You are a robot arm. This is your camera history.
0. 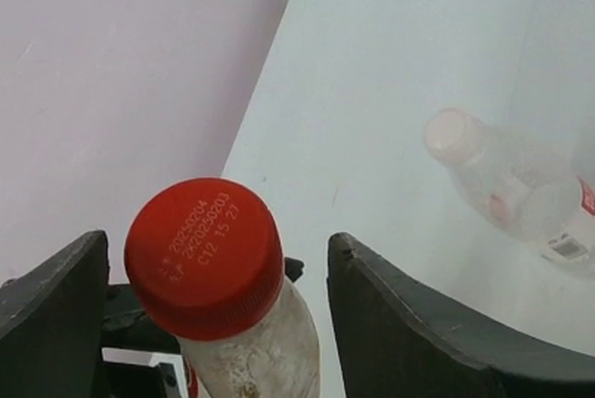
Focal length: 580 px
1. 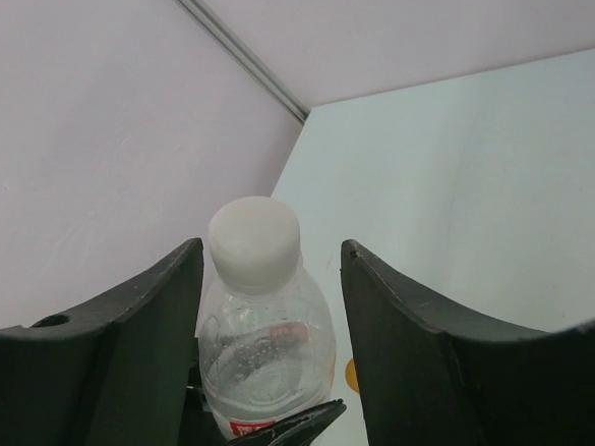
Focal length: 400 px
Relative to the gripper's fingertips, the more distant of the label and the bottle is the label.
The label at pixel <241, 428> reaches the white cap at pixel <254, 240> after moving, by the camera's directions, 0.4 inches to the right, 4.0 inches up and 2.3 inches back.
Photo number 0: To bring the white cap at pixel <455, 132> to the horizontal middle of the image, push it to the left.
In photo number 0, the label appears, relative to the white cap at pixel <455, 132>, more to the right.
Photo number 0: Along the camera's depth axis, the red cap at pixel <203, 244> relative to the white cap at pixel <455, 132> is closer.
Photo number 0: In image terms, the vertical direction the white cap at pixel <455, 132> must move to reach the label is down.
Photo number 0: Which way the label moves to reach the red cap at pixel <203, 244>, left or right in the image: left.
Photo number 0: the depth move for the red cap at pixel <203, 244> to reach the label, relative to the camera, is farther
